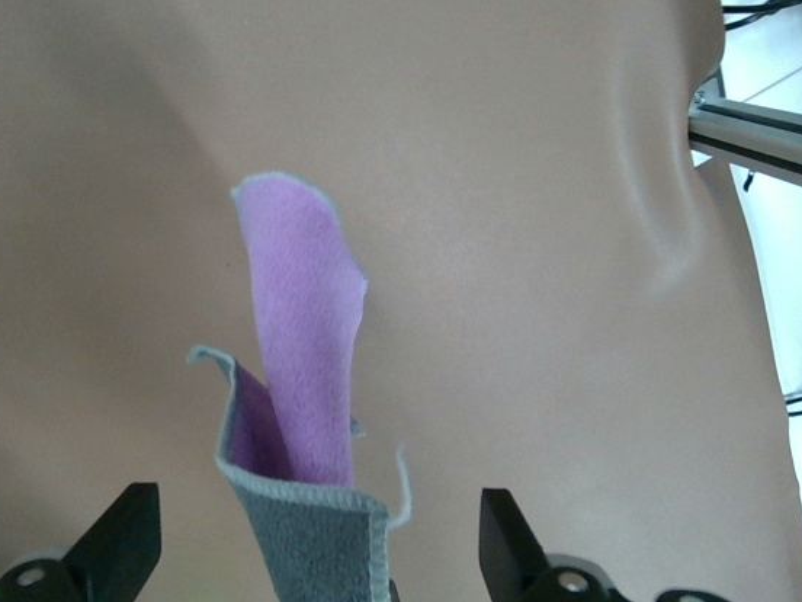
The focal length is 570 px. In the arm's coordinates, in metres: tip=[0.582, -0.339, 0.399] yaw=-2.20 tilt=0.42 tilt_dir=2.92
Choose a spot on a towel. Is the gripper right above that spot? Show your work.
Towel: pixel (305, 387)
Where the gripper would land: (320, 520)
Gap right in the picture ~ 0.002 m
Gap up in the picture ~ 0.015 m
Picture right, in the arm's axes = (cos(yaw), sin(yaw)) = (cos(-2.20), sin(-2.20)) = (-0.589, -0.808)
Picture up, in the arm's axes = (-sin(yaw), cos(yaw)) = (0.808, -0.589)
Move = gap right * picture right + gap up * picture up = 0.002 * (-0.589, -0.808) + 0.015 * (0.808, -0.589) = (0.011, -0.010) m
Goal = tip + move = (0.582, -0.339) + (0.011, -0.010) = (0.593, -0.349) m
Distance to move = sqrt(0.011**2 + (-0.010)**2) = 0.015 m
Lined up (within 0.02 m)? 0.015 < 0.02, so yes
